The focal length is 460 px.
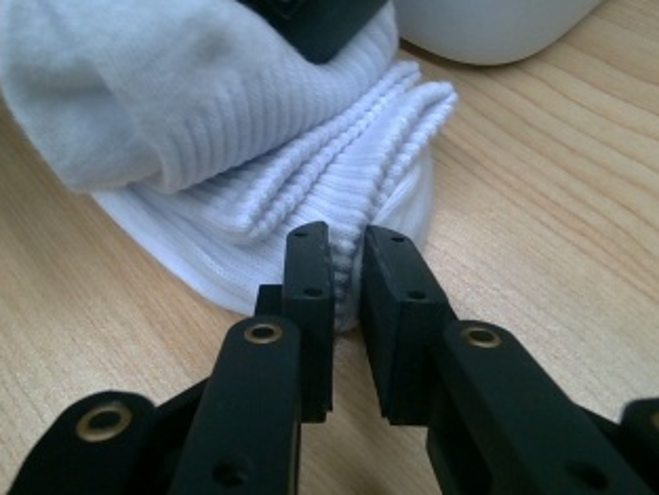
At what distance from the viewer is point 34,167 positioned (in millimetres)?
142

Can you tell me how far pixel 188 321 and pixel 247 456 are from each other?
7.3 cm

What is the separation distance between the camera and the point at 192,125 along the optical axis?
9.6 cm

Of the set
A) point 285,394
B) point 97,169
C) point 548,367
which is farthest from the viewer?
point 548,367

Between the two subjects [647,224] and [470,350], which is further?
[647,224]

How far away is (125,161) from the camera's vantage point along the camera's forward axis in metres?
0.093

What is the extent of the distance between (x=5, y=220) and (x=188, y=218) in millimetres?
69

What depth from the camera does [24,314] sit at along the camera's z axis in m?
0.119

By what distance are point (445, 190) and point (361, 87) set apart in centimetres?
3.8

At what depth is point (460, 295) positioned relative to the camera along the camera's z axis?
118 millimetres

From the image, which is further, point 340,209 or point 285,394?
point 340,209

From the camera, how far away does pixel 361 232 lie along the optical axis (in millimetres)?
102

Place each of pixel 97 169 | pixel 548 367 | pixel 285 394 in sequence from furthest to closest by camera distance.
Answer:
pixel 548 367, pixel 97 169, pixel 285 394

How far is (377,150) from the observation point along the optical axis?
10.6cm

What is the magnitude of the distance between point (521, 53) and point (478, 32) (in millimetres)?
17

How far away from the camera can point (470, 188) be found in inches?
5.22

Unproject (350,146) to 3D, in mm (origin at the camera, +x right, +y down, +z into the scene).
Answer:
(5, -25, 113)

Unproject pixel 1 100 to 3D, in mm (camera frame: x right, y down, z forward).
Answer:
(-118, -53, 158)

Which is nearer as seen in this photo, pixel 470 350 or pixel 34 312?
pixel 470 350

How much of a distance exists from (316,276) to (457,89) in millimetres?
99

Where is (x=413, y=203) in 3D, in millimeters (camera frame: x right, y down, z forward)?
(20, -11, 114)

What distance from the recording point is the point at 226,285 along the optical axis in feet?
0.329

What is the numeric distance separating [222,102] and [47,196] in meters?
0.076
